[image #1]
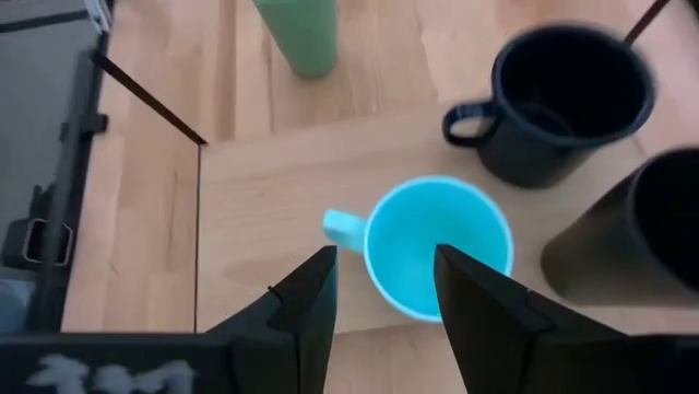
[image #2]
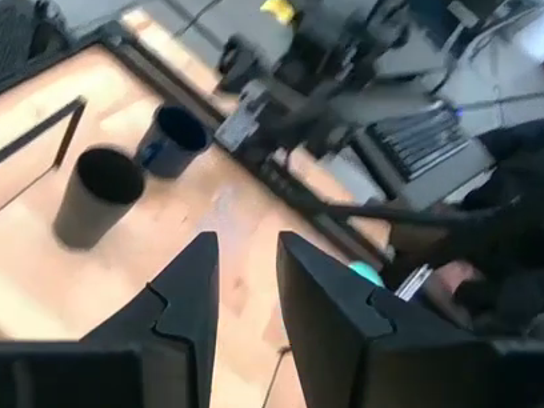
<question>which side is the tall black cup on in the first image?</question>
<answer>right</answer>
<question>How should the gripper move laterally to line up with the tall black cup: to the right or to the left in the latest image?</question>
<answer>left</answer>
